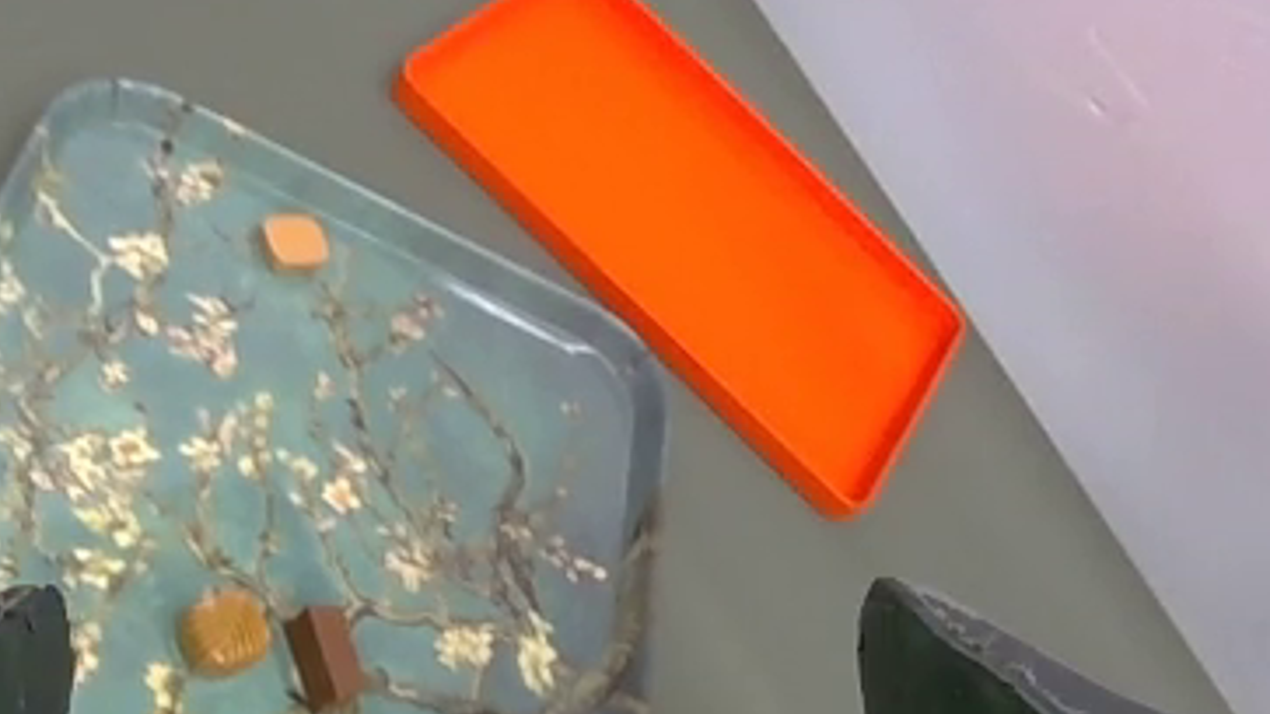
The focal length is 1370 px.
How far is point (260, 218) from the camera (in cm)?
60.0
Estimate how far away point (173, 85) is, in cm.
62.0
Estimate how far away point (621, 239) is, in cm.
71.7
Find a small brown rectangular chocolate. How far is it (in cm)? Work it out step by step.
Pixel: (320, 645)
Edge pixels: (309, 607), (338, 700)
Size in the image = √((338 - 309)² + (700 - 607)²) = 97 px
Actual size ≈ 3.5 cm
Distance = focal length × actual size / size in the image = 1370 × 3.5 / 97 = 49.4 cm
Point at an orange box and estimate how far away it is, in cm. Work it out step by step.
Pixel: (568, 103)
Edge pixels: (479, 12), (909, 428)
Size in the image = √((909 - 479)² + (428 - 12)²) = 598 px
Actual size ≈ 32.8 cm
Distance = focal length × actual size / size in the image = 1370 × 32.8 / 598 = 75.1 cm
